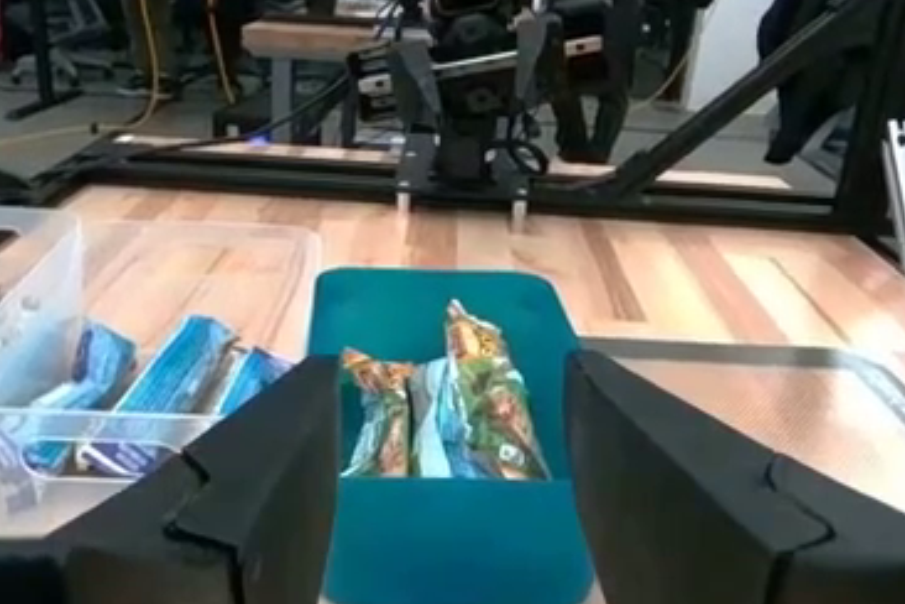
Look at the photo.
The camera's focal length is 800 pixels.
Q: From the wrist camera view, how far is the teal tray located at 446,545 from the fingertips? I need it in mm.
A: The gap is 202 millimetres.
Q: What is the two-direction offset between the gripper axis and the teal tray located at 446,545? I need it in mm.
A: You'd move 12 millimetres to the right and 144 millimetres down.
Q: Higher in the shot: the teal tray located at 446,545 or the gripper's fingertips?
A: In the shot, the gripper's fingertips appear higher than the teal tray located at 446,545.
